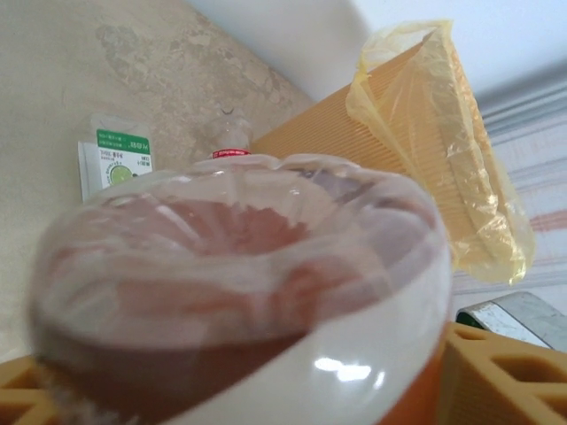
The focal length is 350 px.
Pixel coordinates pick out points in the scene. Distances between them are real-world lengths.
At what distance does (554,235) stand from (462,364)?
2.600 ft

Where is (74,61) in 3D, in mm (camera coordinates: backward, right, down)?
(-348, -209, -152)

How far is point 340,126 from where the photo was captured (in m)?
0.386

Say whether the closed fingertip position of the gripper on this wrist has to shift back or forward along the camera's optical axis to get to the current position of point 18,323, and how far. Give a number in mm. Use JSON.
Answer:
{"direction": "forward", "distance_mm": 165}

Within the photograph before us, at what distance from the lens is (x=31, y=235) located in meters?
0.280

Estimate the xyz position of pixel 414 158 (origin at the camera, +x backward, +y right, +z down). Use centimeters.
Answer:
(-30.6, 11.9, -4.6)

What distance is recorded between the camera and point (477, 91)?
80.3 cm

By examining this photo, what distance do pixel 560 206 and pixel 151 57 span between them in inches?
30.84

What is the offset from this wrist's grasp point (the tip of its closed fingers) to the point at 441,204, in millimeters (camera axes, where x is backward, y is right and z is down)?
(-211, 142, -40)

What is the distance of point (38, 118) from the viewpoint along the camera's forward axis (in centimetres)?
30.7

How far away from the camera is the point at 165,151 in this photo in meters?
0.412

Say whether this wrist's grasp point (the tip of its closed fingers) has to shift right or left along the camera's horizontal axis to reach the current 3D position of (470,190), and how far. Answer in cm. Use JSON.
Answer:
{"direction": "right", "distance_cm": 15.9}

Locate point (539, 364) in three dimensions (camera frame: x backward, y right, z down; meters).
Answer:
(-0.066, 0.050, 0.030)

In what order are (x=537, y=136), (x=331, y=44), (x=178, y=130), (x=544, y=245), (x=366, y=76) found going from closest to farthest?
(x=366, y=76), (x=178, y=130), (x=331, y=44), (x=544, y=245), (x=537, y=136)

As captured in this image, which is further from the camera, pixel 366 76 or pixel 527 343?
pixel 366 76

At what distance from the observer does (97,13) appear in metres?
0.384

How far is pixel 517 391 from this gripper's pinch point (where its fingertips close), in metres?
0.054

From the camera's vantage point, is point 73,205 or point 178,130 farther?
point 178,130

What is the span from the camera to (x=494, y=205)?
0.288 meters

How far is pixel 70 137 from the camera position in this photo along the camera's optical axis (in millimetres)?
325

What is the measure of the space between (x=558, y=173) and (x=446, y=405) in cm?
82.2

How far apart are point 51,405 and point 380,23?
691 millimetres

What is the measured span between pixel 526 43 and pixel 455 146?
1.923ft

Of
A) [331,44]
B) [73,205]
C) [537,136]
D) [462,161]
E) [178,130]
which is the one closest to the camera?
[462,161]

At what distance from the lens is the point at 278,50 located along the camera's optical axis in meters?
0.639

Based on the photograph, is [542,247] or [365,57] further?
[542,247]

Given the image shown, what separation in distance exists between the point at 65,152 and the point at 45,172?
1.07 inches
